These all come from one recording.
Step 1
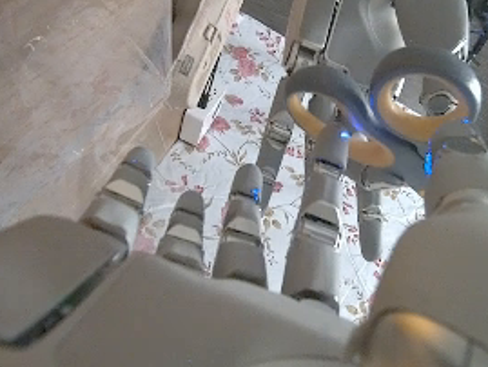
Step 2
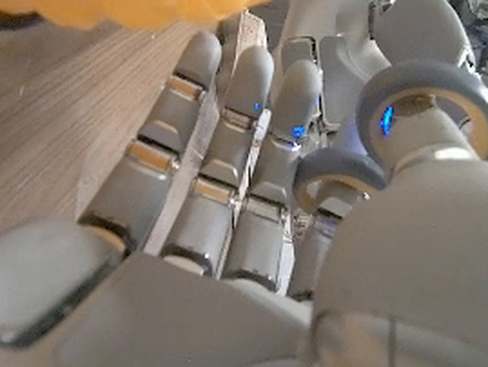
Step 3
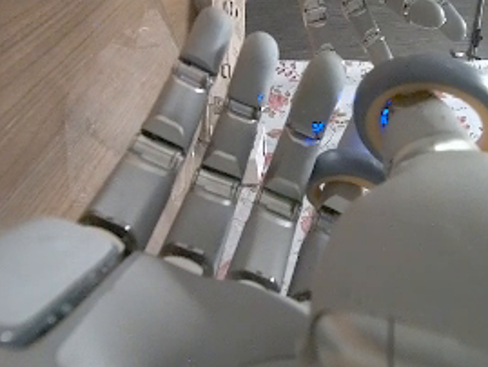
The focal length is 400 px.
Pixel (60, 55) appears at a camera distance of 36.0cm.
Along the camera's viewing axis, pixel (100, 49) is 41.7cm out.
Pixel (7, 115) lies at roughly 30.5cm from the camera.
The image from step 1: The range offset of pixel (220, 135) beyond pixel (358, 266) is 13.6cm.
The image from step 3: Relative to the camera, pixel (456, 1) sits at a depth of 188.9cm.
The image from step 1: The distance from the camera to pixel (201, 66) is 57.6cm.
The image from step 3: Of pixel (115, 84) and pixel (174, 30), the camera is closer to pixel (115, 84).
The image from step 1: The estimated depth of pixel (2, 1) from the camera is 28.0cm.
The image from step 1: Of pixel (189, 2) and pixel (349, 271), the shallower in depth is pixel (189, 2).
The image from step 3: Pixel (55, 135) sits 35.3cm from the camera.
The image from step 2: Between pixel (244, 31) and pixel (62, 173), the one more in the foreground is pixel (62, 173).
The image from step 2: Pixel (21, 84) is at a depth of 26.2cm.
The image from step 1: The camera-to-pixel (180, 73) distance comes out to 54.6cm.
